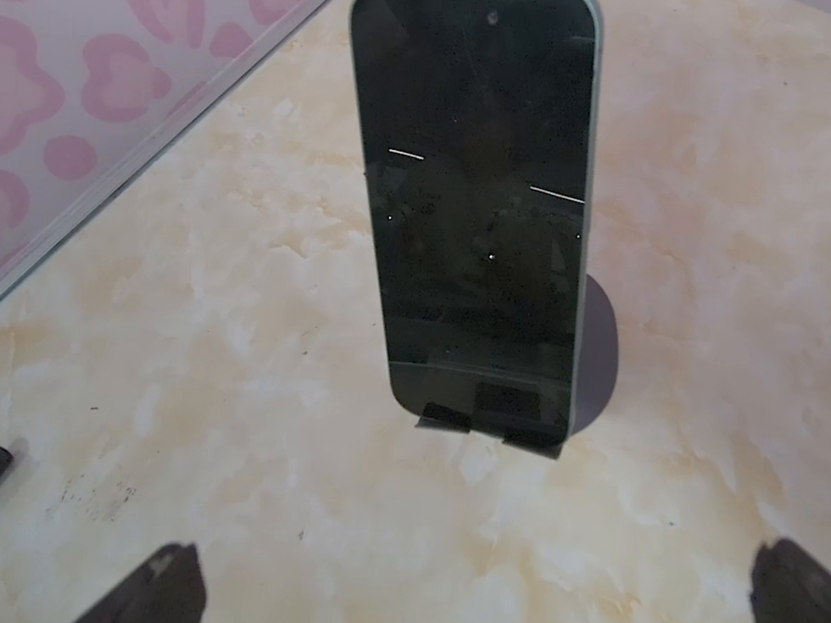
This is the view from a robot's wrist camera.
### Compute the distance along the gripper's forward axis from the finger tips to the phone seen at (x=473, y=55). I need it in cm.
About 9.6 cm.

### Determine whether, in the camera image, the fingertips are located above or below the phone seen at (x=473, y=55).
Below.

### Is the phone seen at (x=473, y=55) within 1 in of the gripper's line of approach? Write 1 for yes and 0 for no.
0

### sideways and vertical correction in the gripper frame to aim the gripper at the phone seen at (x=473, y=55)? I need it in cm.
Left by 0.1 cm, then up by 6.3 cm.

